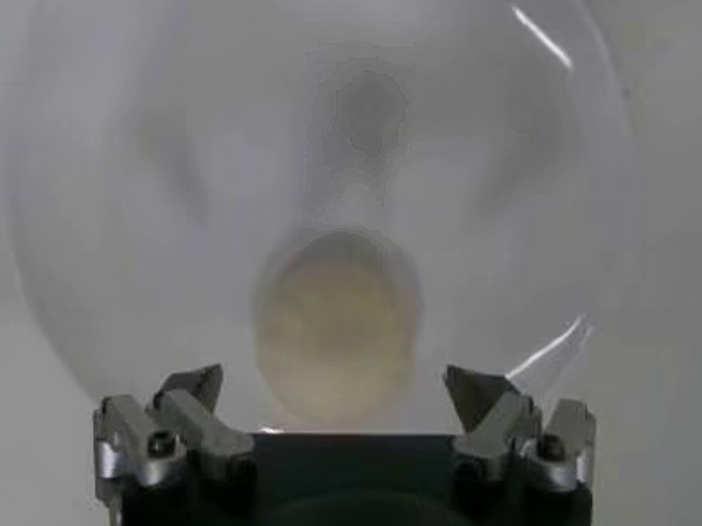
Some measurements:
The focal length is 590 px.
Depth estimate for the spot at (489, 347), please.
Answer: 0.334 m.
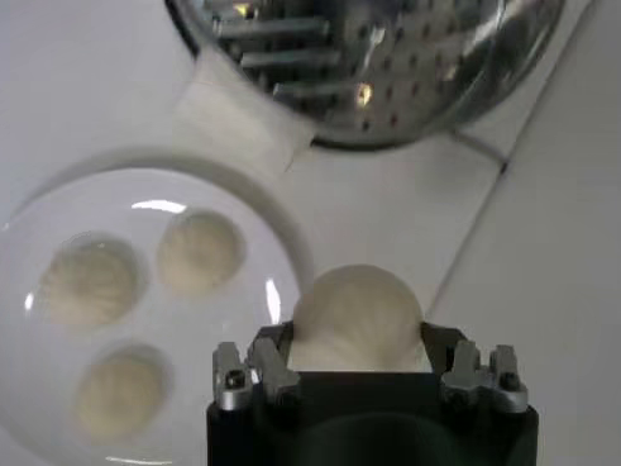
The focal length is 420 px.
Depth estimate for the spot at (8, 204), please.
Answer: 0.435 m.
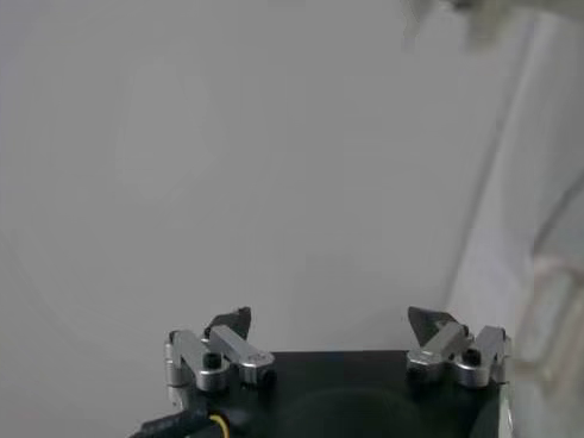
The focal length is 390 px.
Depth estimate for the spot at (503, 111), please.
Answer: 0.575 m.
